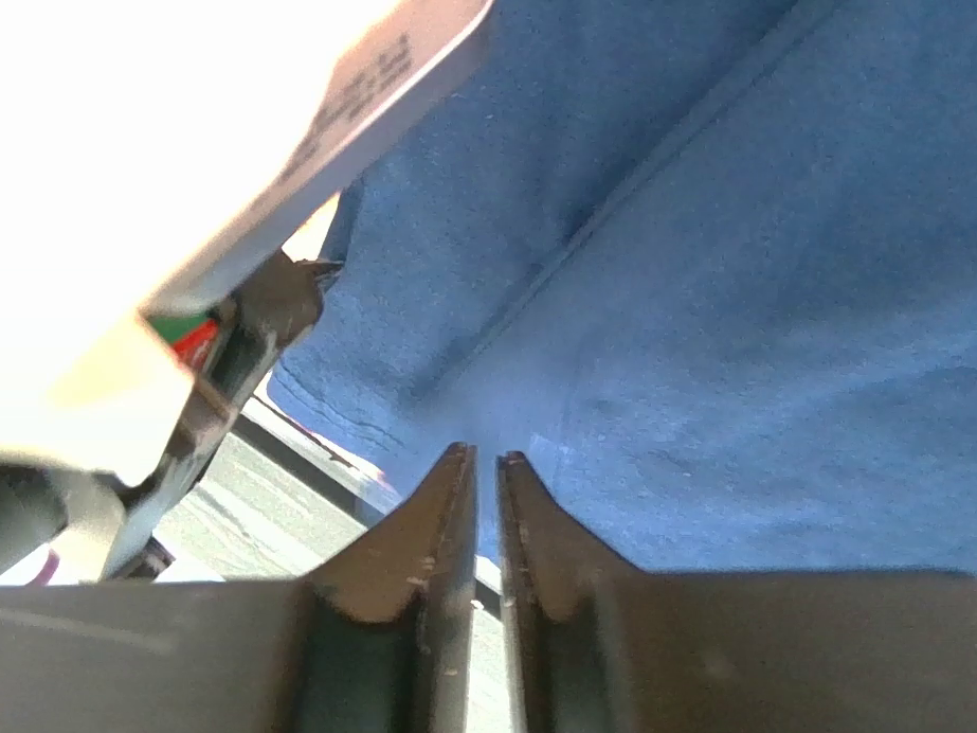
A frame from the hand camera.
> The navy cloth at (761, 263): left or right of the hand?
right
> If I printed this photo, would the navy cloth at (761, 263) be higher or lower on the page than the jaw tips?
higher
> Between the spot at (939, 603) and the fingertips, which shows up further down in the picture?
the spot at (939, 603)
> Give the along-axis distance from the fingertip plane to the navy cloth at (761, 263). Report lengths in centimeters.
3
